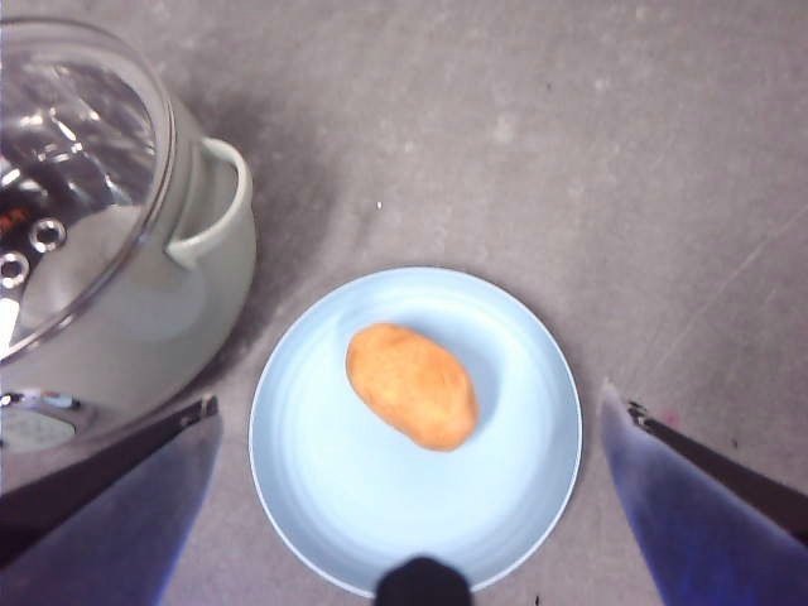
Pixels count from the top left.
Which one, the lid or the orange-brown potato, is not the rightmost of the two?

The lid.

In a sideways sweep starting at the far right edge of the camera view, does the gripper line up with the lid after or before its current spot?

After.

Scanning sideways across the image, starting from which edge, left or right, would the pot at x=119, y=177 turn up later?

Right.

